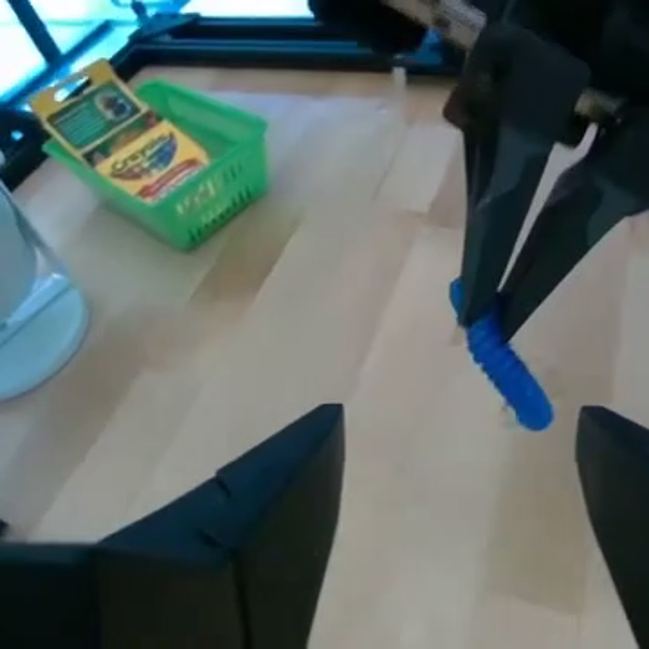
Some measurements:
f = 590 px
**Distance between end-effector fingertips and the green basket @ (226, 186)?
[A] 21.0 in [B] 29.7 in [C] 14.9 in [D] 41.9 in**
C

